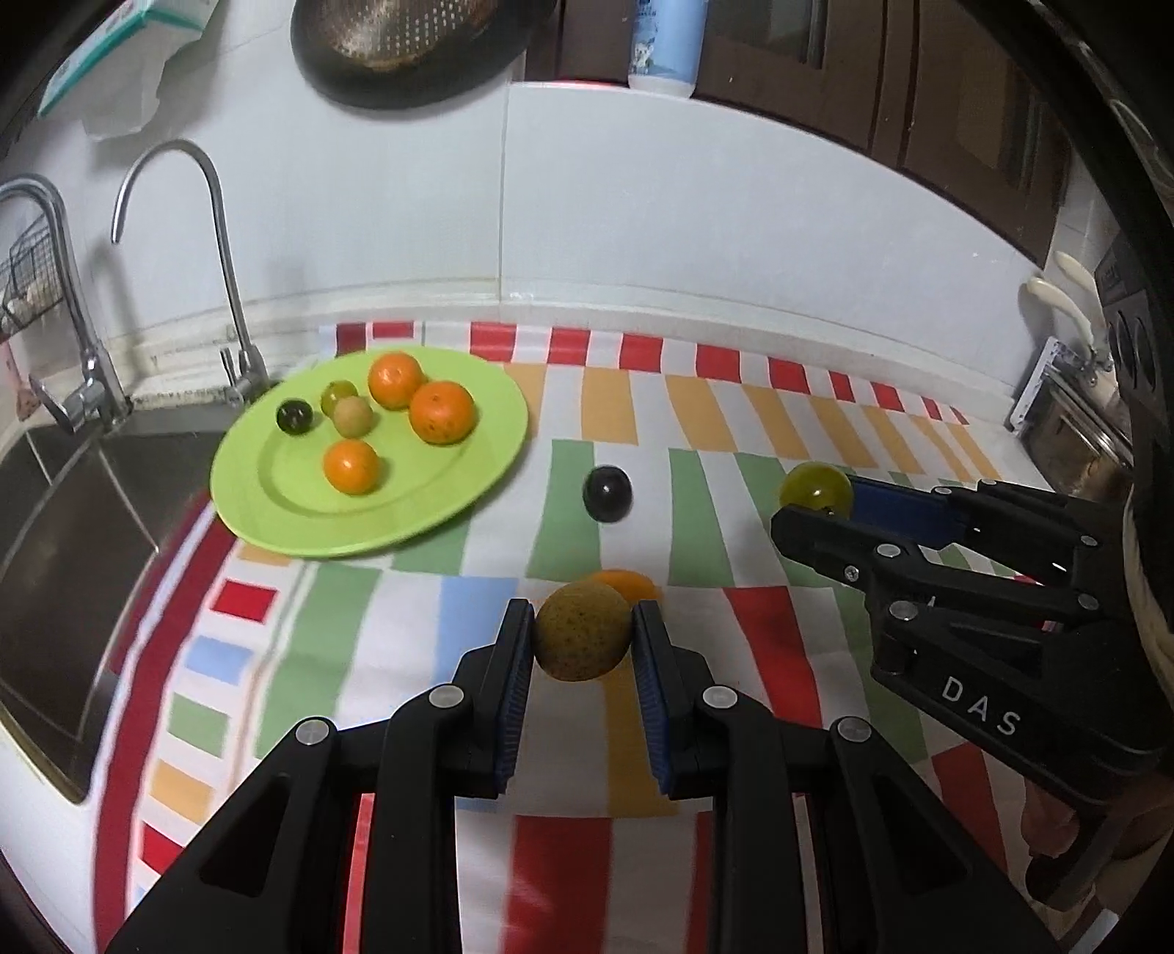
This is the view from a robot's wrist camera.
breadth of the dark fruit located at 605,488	3 centimeters
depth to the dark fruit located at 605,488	23 centimeters
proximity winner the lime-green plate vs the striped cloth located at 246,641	the striped cloth
